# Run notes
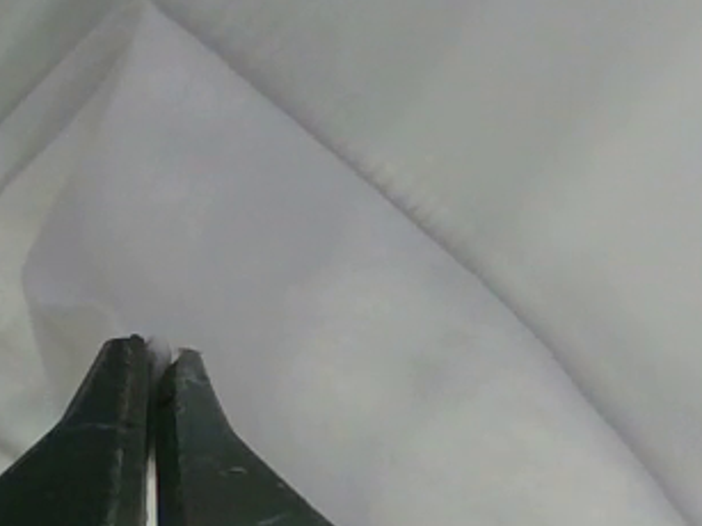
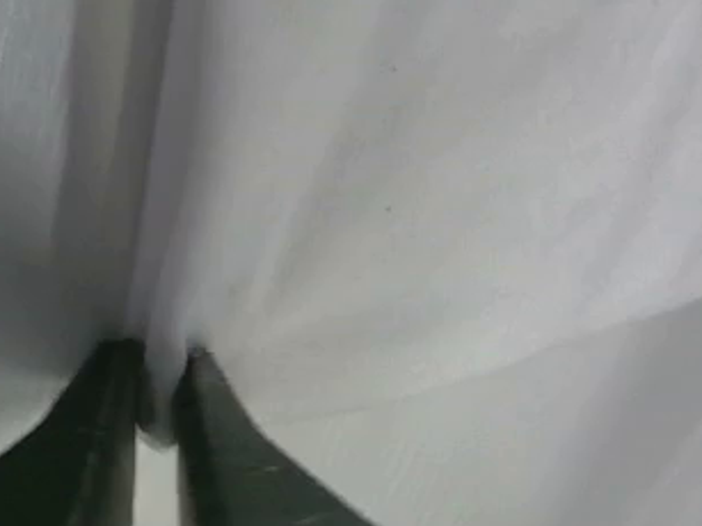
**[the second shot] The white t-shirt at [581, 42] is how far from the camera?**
179 millimeters.

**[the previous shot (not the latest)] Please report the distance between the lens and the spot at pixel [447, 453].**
255 millimeters.

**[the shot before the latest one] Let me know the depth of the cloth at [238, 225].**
216 millimeters.

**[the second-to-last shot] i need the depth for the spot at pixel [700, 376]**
274 millimeters.

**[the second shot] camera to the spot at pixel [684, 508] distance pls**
440 millimeters.

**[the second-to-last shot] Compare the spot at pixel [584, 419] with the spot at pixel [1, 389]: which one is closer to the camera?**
The spot at pixel [1, 389].

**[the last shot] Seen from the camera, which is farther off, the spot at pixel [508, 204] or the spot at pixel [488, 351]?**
The spot at pixel [488, 351].

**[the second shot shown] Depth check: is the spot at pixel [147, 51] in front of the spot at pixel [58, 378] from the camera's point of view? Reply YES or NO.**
YES.

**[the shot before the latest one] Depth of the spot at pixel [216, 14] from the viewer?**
201 millimeters.

